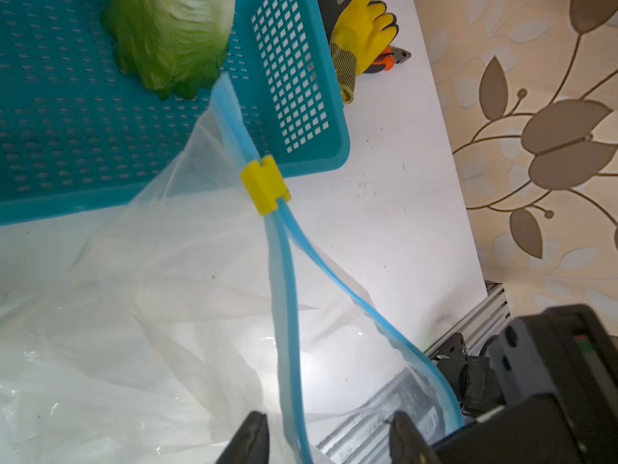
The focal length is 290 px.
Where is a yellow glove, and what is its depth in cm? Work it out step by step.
Position in the image: (363, 35)
Endpoints: (333, 31), (374, 59)
Size in pixels = √((374 − 333)² + (59 − 31)²) = 50 px
Actual size ≈ 8.1 cm
Distance from the camera = focal length × actual size ÷ size in pixels = 290 × 8.1 ÷ 50 = 47.0 cm
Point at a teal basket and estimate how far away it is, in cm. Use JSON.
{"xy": [44, 135], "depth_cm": 26.6}
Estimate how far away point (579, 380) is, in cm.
9.6
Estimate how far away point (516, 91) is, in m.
0.581
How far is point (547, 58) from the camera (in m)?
0.532
